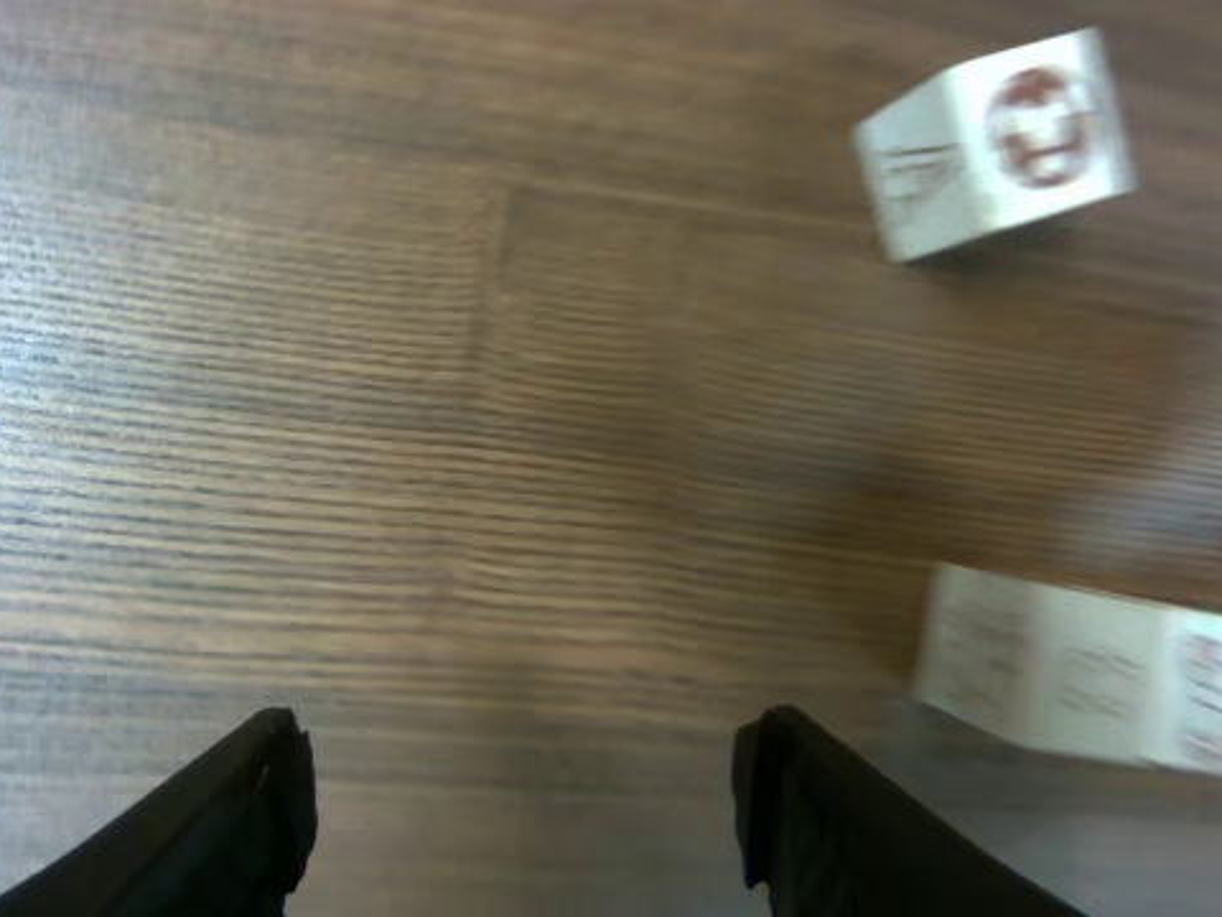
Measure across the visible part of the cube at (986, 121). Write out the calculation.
True size: about 3.0 cm
Opposite edges: (968, 62), (1018, 225)
Size in pixels = sqrt((1018 - 968)^2 + (225 - 62)^2) = 170 px
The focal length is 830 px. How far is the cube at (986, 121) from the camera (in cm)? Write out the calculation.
Distance from the camera = focal length * true size / size in pixels = 830 * 3.0 / 170 = 14.6 cm
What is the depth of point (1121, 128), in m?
0.185
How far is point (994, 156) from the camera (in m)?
0.146
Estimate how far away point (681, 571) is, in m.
0.169
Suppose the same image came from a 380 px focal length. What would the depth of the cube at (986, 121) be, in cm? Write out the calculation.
Distance from the camera = focal length * true size / size in pixels = 380 * 3.0 / 170 = 6.7 cm
